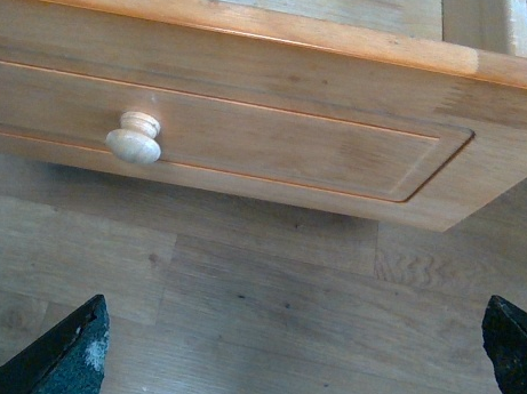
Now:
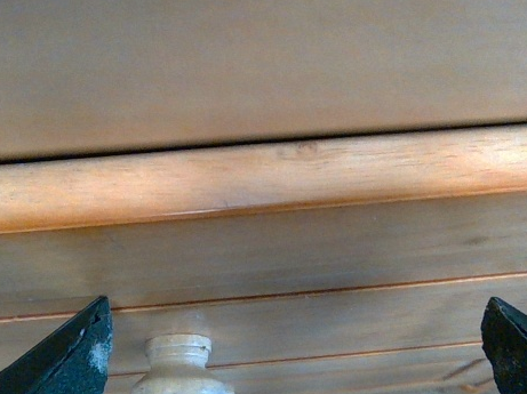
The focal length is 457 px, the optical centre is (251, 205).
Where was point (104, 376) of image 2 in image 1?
on the gripper
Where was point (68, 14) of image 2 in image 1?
out of view
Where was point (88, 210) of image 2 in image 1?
out of view
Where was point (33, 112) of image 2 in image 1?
out of view
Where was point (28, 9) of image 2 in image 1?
out of view
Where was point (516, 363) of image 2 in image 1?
on the gripper
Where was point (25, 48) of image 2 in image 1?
out of view
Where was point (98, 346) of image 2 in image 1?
on the gripper
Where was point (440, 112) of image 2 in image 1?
out of view
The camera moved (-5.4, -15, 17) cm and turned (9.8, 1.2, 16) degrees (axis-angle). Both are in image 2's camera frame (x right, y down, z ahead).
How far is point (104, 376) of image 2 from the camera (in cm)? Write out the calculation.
In image 1: it moves with the camera, so can't triangulate
Depth ≈ 9.1 cm
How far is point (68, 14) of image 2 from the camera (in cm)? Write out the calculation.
In image 1: out of view, so can't triangulate
Depth ≈ 5.5 cm
